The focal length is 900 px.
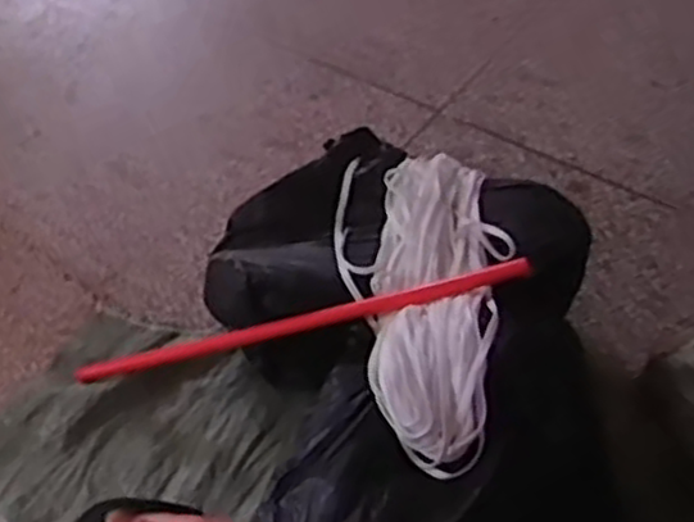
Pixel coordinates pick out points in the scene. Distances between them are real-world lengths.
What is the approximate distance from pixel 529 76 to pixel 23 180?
2.948 feet

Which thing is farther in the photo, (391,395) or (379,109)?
(379,109)

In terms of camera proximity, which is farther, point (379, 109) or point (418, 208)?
point (379, 109)

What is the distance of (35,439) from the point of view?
45.16 inches

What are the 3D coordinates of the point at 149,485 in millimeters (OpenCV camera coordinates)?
(-247, 281, 1112)

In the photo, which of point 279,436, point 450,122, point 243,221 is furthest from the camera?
point 450,122

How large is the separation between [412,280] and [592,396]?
0.26m

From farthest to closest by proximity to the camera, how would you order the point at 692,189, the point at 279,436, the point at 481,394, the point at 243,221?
1. the point at 692,189
2. the point at 243,221
3. the point at 279,436
4. the point at 481,394

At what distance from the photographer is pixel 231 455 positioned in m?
1.14

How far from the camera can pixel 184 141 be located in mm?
1633

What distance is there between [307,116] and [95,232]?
0.44 metres

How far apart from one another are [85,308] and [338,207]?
0.42m

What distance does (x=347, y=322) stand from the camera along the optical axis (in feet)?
3.60

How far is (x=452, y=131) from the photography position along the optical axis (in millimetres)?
1600

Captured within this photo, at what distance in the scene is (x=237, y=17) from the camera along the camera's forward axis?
193.8cm

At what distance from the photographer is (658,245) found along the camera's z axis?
4.480 ft

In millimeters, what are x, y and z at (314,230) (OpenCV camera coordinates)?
(-43, -41, 1216)

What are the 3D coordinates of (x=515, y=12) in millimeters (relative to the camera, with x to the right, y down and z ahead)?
(316, -467, 1726)

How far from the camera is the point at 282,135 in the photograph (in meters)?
1.60

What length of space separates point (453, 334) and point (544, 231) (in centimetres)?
25.0

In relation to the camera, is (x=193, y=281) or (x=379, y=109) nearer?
(x=193, y=281)

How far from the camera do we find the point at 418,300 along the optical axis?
1.07 metres

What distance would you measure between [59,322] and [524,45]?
3.131 ft
